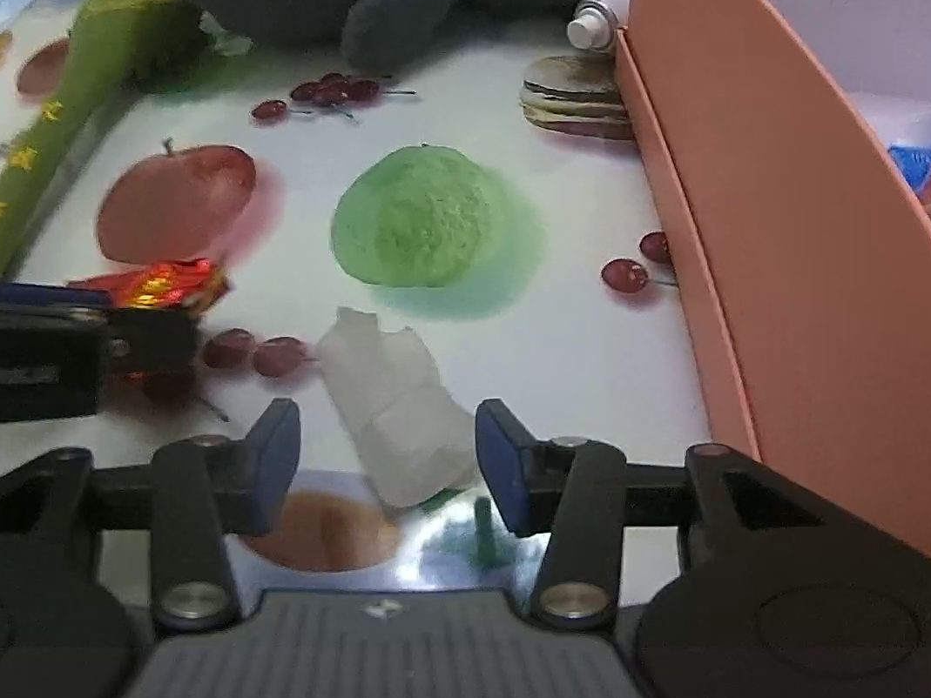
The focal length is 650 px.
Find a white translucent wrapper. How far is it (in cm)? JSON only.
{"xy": [393, 407], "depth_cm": 19.1}
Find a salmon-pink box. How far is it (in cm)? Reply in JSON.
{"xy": [769, 156], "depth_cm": 15.2}
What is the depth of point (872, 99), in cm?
30.3
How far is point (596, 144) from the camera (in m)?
0.301
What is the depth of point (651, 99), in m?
0.270
